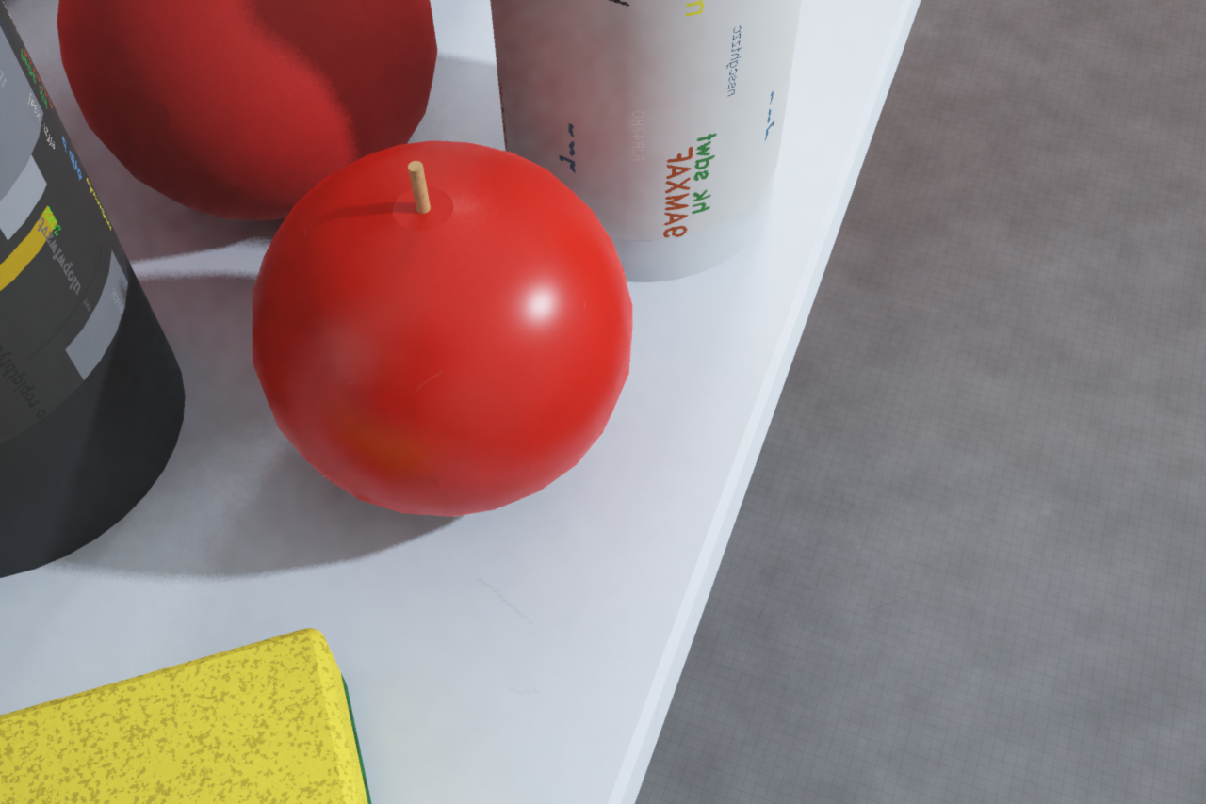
Camera-to-point at [181, 586] range? Roughly is fine. 0.25m
Give the depth of the point at [91, 779] relative to the camera. Roughly is fine. 0.21m
Find the depth of the point at [1, 751]. Roughly is fine. 0.21m
Length of the straight line joining the point at [803, 715] and the point at [370, 40]? Roughly is fine. 0.93m
More than 0.5m between the camera and the point at [978, 784]? Reply YES or NO. YES
How far away does the point at [370, 40] sit from the point where this was shot? Roughly is fine. 0.26m
the depth at the point at [803, 715]? Roughly is fine. 1.09m
